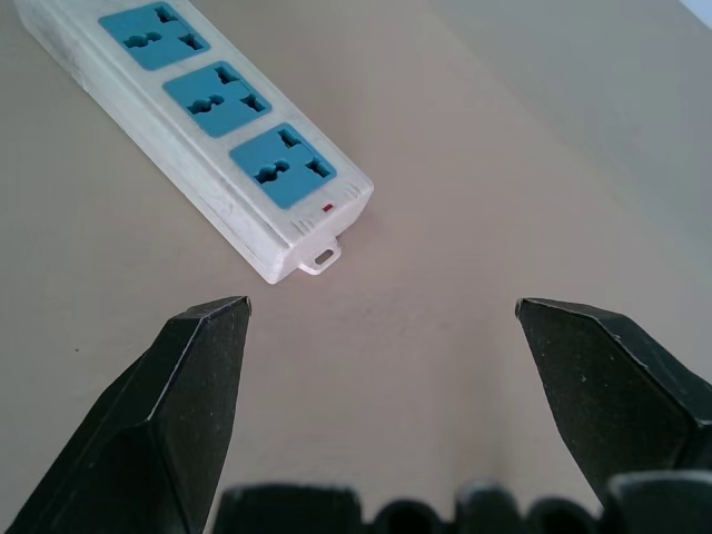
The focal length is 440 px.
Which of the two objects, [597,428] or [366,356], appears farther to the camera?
[366,356]

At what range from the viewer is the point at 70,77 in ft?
0.69

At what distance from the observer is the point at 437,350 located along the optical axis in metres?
0.21

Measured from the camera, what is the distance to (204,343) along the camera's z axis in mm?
75

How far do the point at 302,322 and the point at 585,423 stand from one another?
0.14 meters

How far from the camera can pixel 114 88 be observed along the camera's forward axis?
0.601ft

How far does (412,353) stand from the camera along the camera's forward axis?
0.21 meters

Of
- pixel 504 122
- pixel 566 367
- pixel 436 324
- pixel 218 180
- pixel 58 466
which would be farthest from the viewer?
pixel 504 122

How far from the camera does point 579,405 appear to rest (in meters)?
0.08

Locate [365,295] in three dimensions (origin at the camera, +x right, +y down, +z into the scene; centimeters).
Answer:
(0.7, 1.5, 21.5)

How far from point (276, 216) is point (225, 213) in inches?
1.00

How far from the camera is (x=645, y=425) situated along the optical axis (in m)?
0.06

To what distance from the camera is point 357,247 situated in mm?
227

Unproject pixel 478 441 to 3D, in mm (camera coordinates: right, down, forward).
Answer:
(56, 77, 192)

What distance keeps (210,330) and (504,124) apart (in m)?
0.30

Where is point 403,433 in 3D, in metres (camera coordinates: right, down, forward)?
(0.023, 0.072, 0.189)

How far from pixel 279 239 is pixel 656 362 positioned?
0.12 meters

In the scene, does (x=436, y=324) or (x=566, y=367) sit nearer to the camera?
(x=566, y=367)

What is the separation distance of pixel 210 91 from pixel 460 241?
0.501 feet

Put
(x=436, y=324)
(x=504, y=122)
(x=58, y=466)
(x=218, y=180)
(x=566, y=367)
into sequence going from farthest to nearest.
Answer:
(x=504, y=122) → (x=436, y=324) → (x=218, y=180) → (x=566, y=367) → (x=58, y=466)

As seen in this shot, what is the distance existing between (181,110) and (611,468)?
0.594ft

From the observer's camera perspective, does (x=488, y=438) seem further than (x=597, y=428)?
Yes

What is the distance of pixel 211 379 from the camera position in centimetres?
7.8
